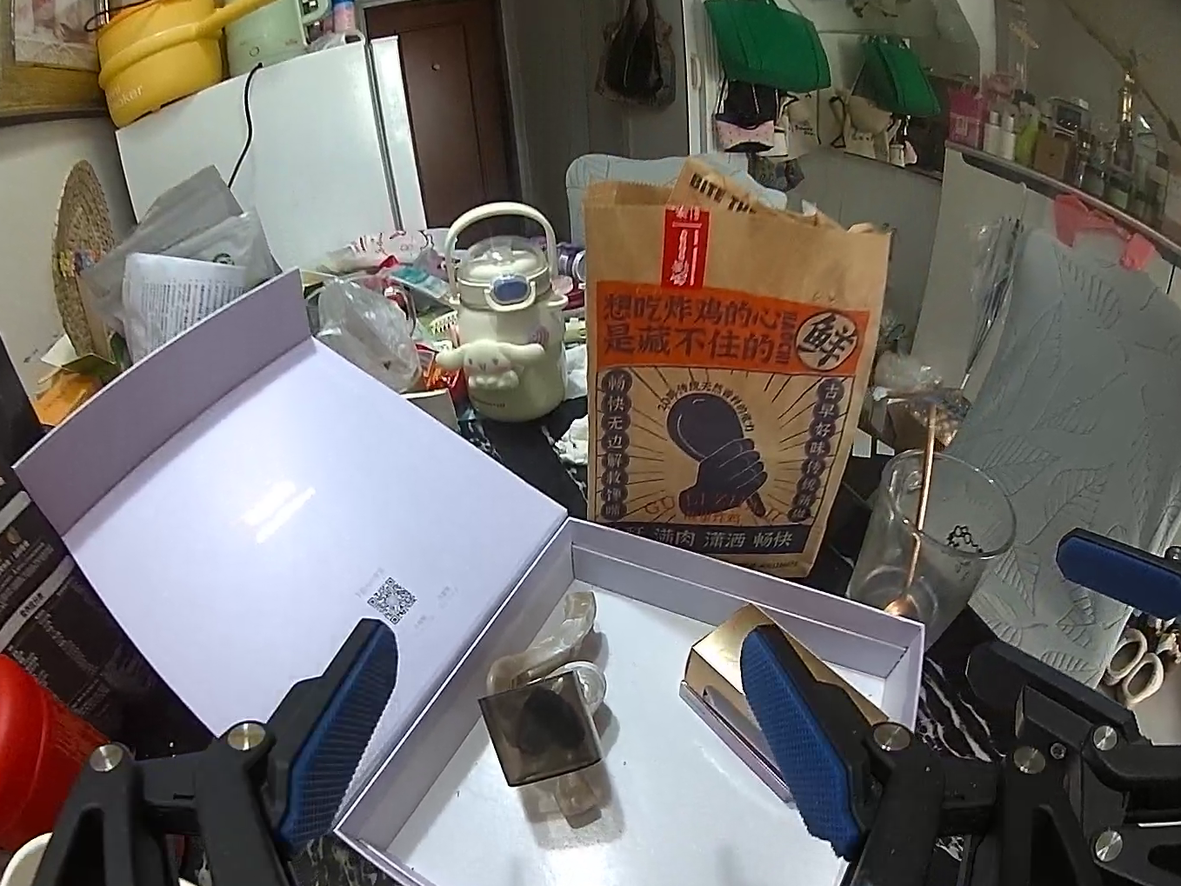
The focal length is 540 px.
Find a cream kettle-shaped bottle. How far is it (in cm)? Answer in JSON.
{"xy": [510, 305], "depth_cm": 41.2}
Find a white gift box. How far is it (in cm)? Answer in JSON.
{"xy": [244, 489], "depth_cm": 25.9}
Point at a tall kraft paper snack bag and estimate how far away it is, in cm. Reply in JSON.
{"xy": [732, 317], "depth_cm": 23.6}
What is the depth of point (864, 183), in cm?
166.2
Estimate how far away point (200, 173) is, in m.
0.33
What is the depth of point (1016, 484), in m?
0.57
